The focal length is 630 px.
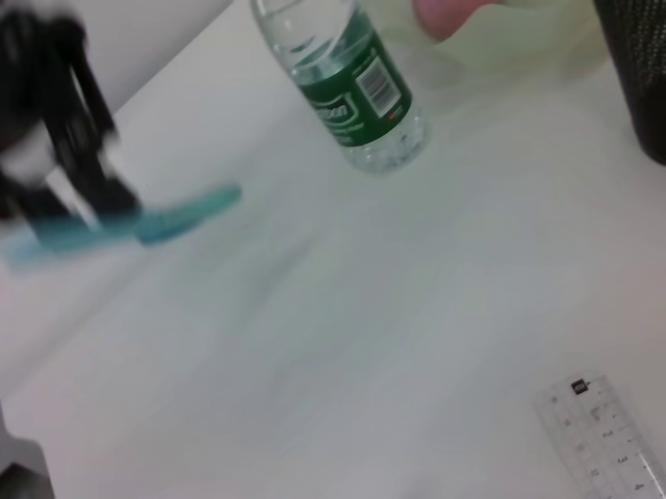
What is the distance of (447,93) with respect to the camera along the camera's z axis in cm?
44.2

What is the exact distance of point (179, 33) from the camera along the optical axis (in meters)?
0.818

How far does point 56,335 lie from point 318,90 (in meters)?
0.308

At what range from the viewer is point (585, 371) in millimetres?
263

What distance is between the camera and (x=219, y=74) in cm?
69.6

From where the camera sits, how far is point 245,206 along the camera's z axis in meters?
0.491

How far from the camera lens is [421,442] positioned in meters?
0.282

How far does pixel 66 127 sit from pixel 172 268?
0.664ft

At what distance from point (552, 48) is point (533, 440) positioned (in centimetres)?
26.1

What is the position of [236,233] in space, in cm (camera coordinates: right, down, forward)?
(-7.7, -1.3, 47.3)

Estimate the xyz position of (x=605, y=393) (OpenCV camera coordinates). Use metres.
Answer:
(0.100, 0.054, 0.239)

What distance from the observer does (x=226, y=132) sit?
1.945 ft

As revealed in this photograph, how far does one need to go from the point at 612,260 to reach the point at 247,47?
52.4 centimetres

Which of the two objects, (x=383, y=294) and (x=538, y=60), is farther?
(x=538, y=60)

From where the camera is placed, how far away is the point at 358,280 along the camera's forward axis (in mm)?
370

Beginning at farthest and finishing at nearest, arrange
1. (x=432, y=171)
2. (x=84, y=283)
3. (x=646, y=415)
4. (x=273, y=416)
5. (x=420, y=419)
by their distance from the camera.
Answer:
1. (x=84, y=283)
2. (x=432, y=171)
3. (x=273, y=416)
4. (x=420, y=419)
5. (x=646, y=415)

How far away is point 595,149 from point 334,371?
0.598ft

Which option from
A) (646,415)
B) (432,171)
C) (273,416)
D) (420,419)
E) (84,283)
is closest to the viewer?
(646,415)

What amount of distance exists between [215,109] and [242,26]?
0.169 m

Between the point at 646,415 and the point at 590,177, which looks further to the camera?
the point at 590,177

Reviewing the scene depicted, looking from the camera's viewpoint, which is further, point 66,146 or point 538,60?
point 538,60

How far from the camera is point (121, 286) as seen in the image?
0.513m

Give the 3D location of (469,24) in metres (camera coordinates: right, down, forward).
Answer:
(0.076, -0.132, 0.370)
